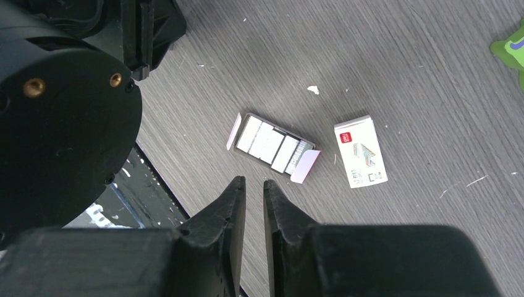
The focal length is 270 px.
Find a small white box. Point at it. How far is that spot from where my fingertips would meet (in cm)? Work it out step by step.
Where the fingertips would meet: pixel (253, 184), depth ≈ 14.9 cm
Small white box: pixel (355, 133), depth ≈ 21.4 cm
Forward = object depth − fingertip depth = 21.4 − 14.9 = 6.5 cm
Right of the fingertips ≈ 8.1 cm
Down from the fingertips ≈ -3.3 cm
Distance = √(forward² + right² + down²) = √(6.5² + 8.1² + (-3.3)²) = 10.9 cm
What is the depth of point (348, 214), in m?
0.256
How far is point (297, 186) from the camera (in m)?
0.261
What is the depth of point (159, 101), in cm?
26.9
